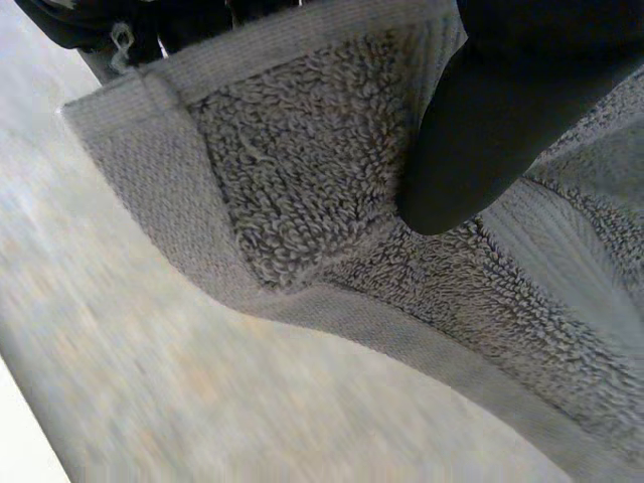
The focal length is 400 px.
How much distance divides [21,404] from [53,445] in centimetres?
5.8

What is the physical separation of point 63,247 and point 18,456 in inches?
8.94

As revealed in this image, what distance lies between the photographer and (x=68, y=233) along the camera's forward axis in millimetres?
477

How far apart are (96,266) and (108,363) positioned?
11.6 cm

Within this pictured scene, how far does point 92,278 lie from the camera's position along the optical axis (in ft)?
1.54

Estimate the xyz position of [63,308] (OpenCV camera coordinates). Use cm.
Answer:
(-30.5, 7.5, 46.1)

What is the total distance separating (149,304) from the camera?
0.47 m

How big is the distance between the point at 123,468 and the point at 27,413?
12.2 centimetres

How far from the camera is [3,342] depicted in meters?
0.45

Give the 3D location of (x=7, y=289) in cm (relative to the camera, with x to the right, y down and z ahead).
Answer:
(-37.4, 5.3, 46.4)

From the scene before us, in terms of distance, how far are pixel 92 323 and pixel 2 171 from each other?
0.22 metres

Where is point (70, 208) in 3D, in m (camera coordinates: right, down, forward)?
(-0.310, -0.044, 0.482)

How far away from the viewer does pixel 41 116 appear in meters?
0.50

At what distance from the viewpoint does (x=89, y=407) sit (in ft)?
1.45

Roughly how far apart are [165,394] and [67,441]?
0.11 meters

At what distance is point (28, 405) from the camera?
0.44 meters

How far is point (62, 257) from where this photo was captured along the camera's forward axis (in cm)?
47.2

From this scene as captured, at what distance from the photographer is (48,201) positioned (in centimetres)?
48.0
